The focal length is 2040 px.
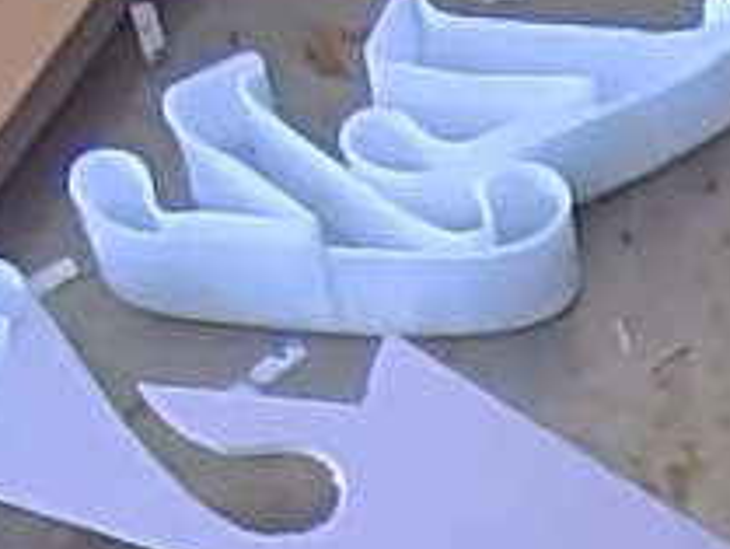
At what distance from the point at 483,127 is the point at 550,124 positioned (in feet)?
0.061

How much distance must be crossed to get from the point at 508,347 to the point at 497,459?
5.1 cm

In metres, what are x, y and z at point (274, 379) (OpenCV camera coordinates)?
(-0.025, 0.030, 0.583)

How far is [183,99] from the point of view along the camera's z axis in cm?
59.3

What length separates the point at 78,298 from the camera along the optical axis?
0.602 metres

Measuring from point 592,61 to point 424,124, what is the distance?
0.051m

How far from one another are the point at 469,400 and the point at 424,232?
0.048m

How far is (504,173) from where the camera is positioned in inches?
22.29

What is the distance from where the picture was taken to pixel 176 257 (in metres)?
0.572

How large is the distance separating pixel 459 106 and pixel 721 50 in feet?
0.251

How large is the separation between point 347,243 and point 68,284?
9.0 centimetres

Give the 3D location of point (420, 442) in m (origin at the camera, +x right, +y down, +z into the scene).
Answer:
(0.015, 0.044, 0.537)

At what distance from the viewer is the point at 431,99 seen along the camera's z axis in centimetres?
58.4

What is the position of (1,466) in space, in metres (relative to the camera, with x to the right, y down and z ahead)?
(-0.092, 0.049, 0.532)

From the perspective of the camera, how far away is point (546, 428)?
1.817 feet

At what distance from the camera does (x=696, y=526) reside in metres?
0.533

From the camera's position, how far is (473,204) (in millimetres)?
562

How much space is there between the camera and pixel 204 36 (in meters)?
0.660
